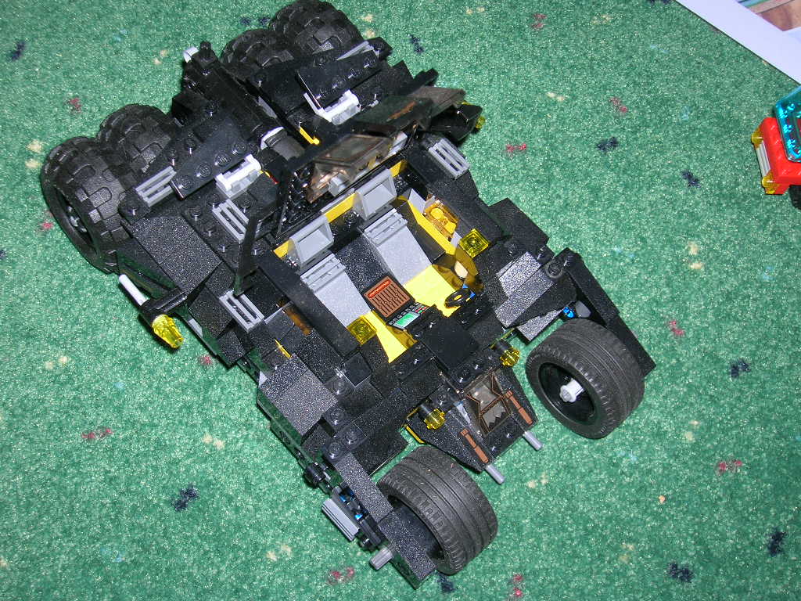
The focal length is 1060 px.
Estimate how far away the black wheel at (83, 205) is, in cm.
42.1
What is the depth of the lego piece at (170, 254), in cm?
39.3
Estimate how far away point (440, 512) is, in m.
0.376
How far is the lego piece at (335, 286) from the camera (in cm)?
41.3
